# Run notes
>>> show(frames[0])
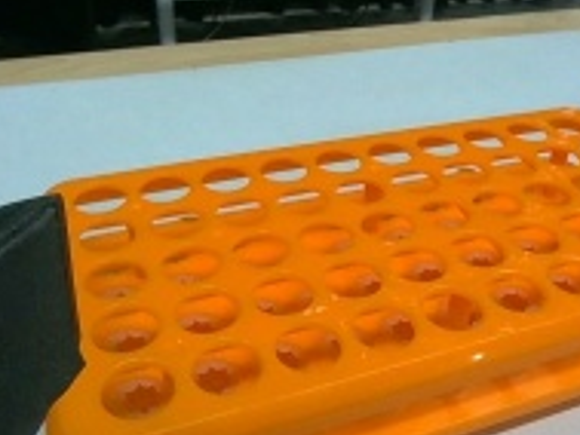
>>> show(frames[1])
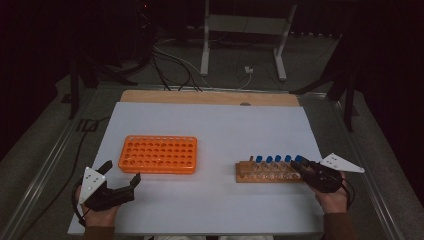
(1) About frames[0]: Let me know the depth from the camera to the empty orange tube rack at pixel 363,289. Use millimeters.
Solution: 215 mm
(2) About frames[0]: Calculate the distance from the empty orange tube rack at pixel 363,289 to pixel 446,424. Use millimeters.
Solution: 48 mm
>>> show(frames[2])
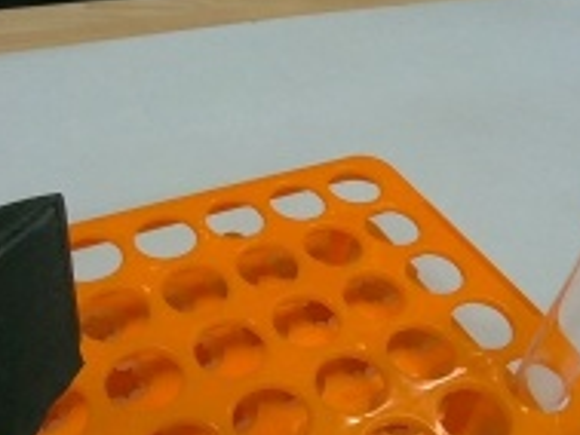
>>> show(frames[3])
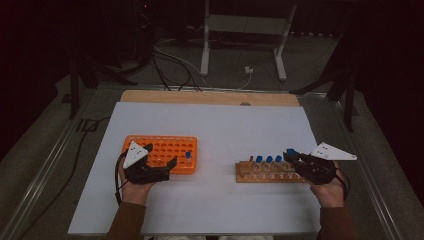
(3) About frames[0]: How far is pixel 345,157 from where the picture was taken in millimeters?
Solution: 272 mm
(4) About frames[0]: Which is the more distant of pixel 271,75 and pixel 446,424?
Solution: pixel 271,75
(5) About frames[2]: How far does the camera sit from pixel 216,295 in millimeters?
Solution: 191 mm
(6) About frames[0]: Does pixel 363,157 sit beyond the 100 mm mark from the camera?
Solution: yes
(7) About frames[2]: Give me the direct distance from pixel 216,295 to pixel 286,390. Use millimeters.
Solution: 38 mm
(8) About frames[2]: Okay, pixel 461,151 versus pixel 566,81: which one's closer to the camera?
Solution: pixel 461,151
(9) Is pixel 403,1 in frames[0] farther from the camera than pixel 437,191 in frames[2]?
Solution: yes
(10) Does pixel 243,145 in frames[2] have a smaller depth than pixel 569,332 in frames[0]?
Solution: no
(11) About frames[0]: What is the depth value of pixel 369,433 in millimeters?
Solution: 190 mm
